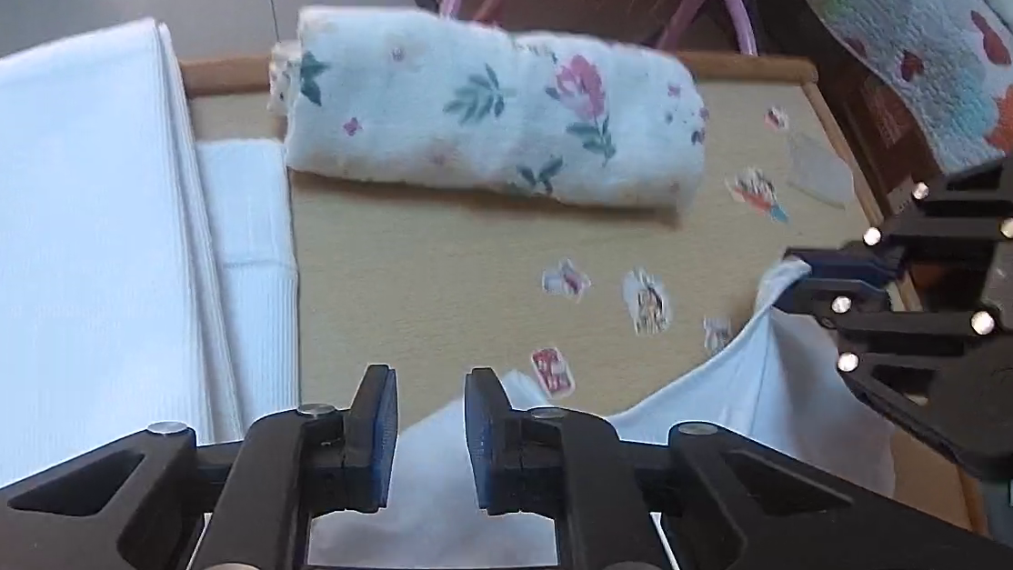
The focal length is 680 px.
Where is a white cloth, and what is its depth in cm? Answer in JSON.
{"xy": [416, 97], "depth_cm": 25.3}
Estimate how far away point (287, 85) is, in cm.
25.2
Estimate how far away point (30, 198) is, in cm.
19.5
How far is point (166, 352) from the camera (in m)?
0.176
